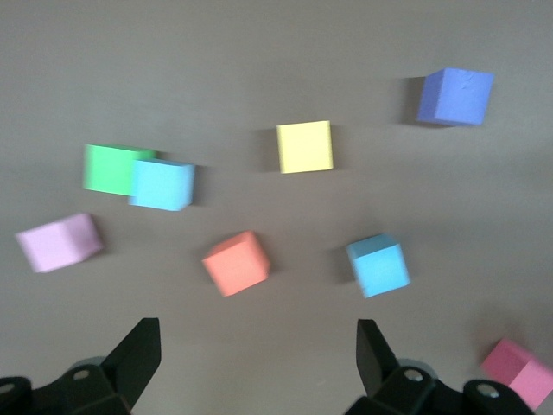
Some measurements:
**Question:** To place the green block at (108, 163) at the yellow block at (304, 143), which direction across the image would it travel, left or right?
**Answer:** Right

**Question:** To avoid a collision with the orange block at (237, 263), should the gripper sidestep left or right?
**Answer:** Right

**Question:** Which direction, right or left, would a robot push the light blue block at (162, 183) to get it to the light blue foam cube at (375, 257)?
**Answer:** Right

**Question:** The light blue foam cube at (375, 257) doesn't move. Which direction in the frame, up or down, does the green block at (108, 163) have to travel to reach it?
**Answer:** Down

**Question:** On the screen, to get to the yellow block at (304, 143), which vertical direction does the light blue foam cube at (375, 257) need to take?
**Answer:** Up

